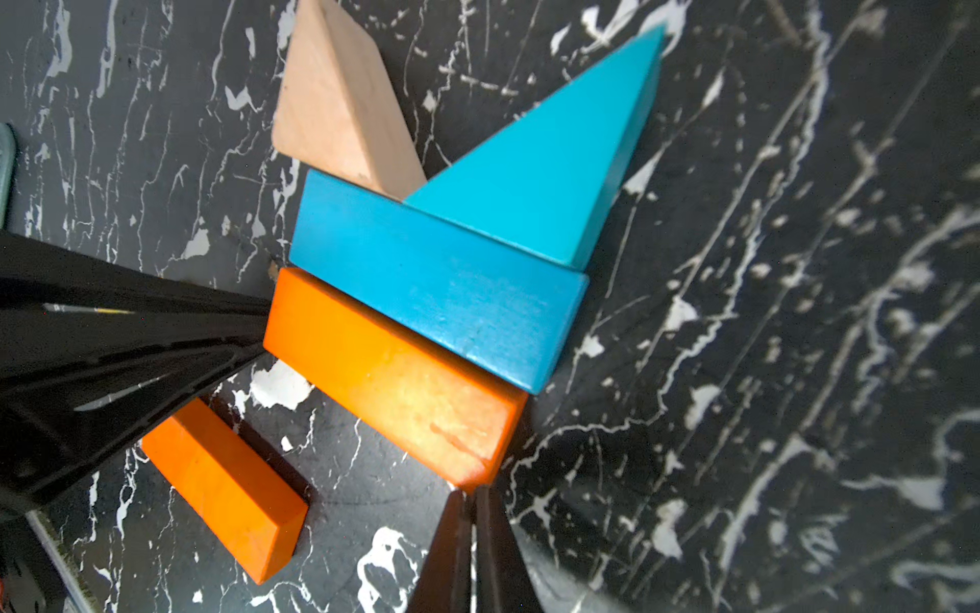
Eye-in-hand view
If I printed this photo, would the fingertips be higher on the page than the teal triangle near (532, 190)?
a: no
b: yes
a

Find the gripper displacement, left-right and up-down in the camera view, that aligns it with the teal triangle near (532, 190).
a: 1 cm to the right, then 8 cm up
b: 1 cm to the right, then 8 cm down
a

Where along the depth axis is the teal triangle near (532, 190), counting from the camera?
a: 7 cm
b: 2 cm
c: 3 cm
a

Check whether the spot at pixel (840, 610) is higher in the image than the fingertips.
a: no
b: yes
a

